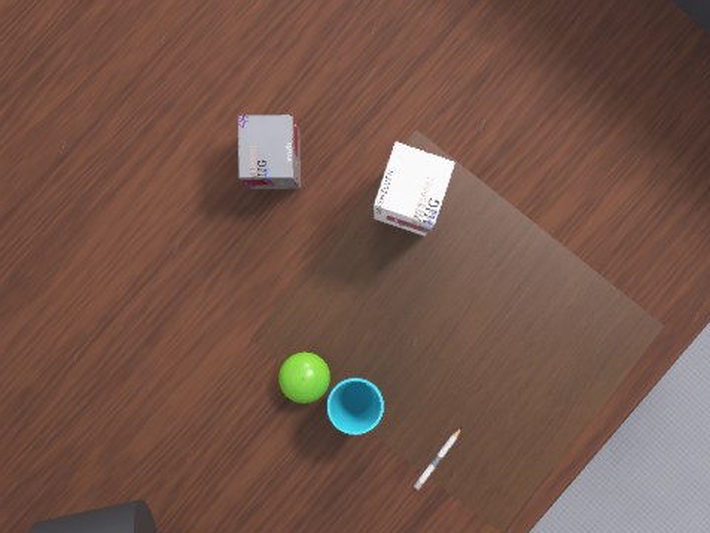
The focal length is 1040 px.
The camera sees the cup at (355, 405) at a depth of 139 centimeters.
The camera sees pixel (292, 392) at a depth of 134 centimeters.
The camera sees the box at (413, 189) at a depth of 118 centimeters.
The camera sees pixel (362, 399) at a depth of 139 centimeters.
The camera sees pixel (238, 441) at a depth of 140 centimeters.
The camera sees pixel (679, 436) at a depth of 221 centimeters.
The Euclidean distance from the box at (413, 189) to the cup at (355, 405) measures 35 centimeters.
